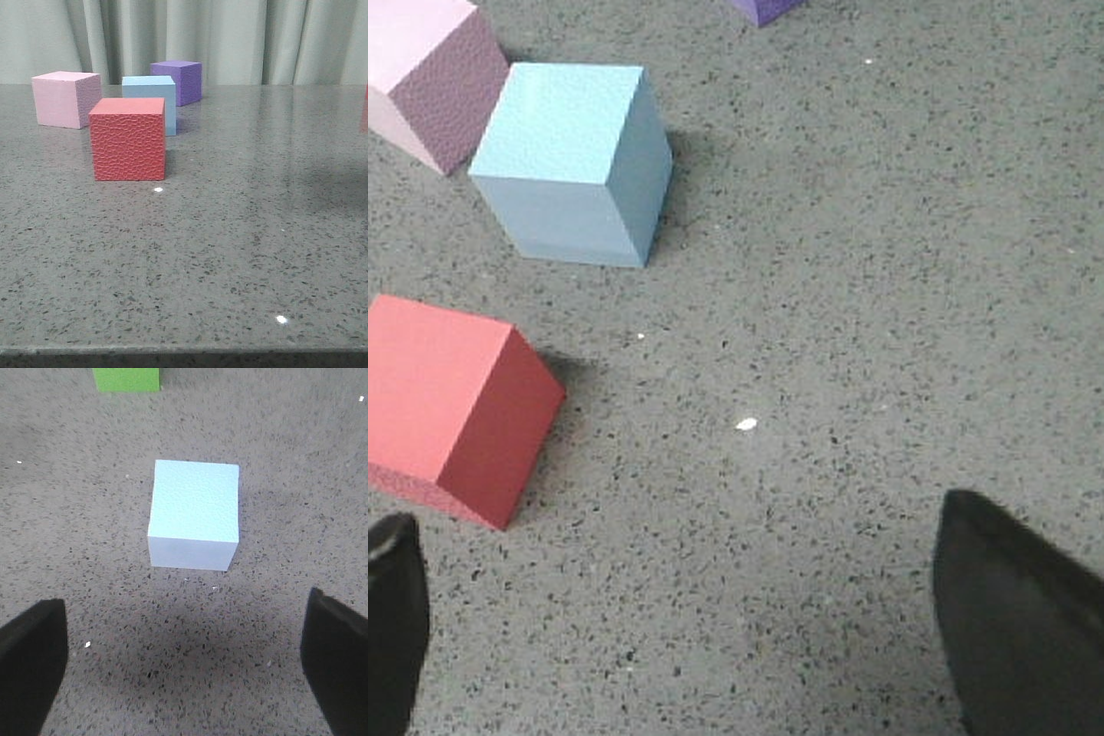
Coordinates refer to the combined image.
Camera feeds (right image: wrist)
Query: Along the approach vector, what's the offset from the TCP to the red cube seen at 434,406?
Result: 17.3 centimeters.
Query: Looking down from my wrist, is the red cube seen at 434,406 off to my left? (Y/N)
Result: Y.
